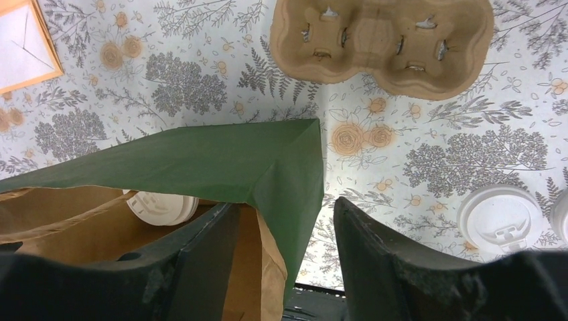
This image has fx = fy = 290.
Which one's nearer, point column 505, row 166 or point column 354, row 242?
point column 354, row 242

Which one's nearer, point column 96, row 114 or point column 437, row 56?
point column 437, row 56

Could you estimate how far point column 550, row 169 is from the camera? A rough figure will do. Say it as you would aloud.
three hundred thirty-three millimetres

